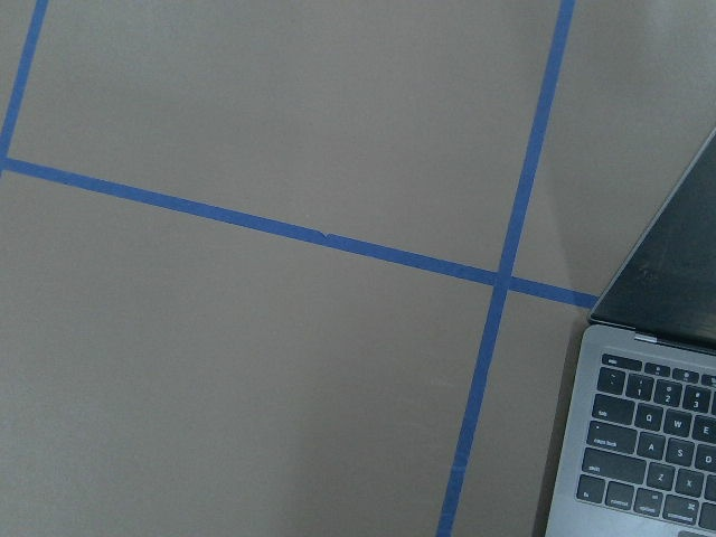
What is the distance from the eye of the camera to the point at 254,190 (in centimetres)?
39.3

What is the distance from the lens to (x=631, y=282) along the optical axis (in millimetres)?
326

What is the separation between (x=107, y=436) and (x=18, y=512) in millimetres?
93

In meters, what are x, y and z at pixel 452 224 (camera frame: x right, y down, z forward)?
(0.069, -0.034, 0.379)

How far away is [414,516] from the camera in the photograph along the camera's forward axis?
370 millimetres

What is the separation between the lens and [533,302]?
0.372 m

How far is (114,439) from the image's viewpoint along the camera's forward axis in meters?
0.391

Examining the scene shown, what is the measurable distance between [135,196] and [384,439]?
0.263 m

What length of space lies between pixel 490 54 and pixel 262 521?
1.254 feet

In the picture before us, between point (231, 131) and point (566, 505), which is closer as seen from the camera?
point (566, 505)

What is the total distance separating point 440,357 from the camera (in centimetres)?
37.5

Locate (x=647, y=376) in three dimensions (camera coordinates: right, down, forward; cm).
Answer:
(19.9, 7.3, 35.6)

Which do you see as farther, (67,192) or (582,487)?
(67,192)

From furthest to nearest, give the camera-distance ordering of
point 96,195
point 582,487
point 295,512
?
1. point 96,195
2. point 295,512
3. point 582,487

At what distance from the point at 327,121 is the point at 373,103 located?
0.121 ft

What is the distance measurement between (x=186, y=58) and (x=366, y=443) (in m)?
0.323

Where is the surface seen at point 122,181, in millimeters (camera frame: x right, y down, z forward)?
(-182, -69, 402)

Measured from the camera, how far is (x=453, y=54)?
1.266 feet

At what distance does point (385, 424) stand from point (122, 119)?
1.011 ft

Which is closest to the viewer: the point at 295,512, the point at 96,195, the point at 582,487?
the point at 582,487

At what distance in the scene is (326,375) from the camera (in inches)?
14.99

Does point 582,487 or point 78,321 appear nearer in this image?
point 582,487

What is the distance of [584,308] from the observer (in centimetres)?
36.9
